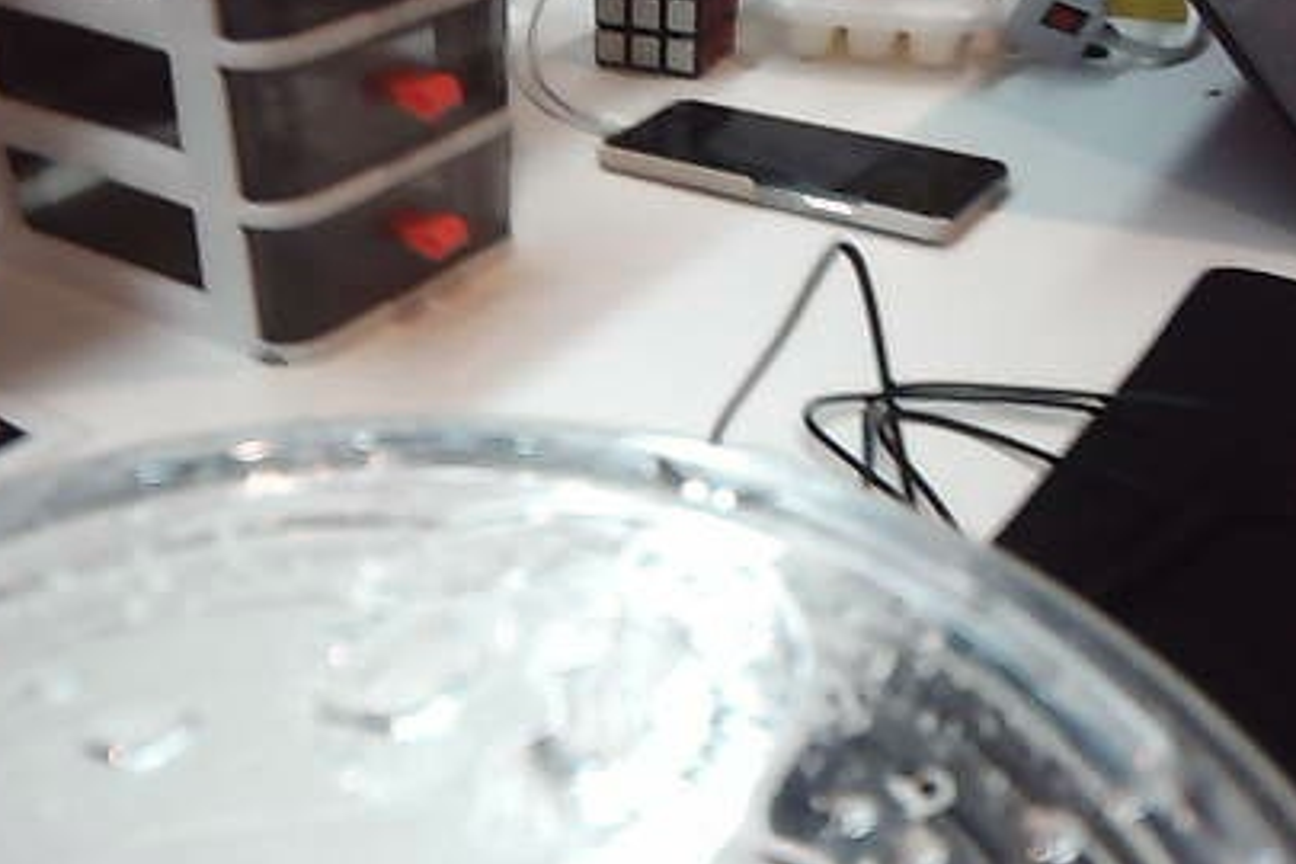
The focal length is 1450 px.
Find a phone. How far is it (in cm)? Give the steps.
Position in the image: (779, 161)
Endpoints: (620, 132), (990, 206)
Apparent span = √((990 − 620)² + (206 − 132)²) = 377 px
Actual span ≈ 16.3 cm
Depth = focal length × actual span ÷ apparent span = 1450 × 16.3 ÷ 377 = 62.7 cm
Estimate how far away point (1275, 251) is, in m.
0.57
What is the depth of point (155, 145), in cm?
46.5
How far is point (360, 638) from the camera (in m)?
0.38
